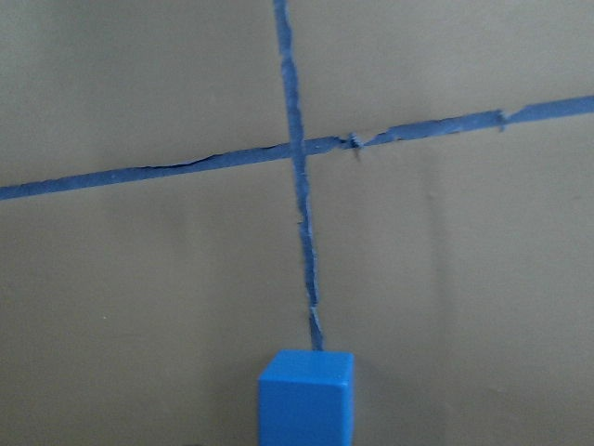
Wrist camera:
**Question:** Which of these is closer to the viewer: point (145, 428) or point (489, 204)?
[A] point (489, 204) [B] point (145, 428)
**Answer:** [A]

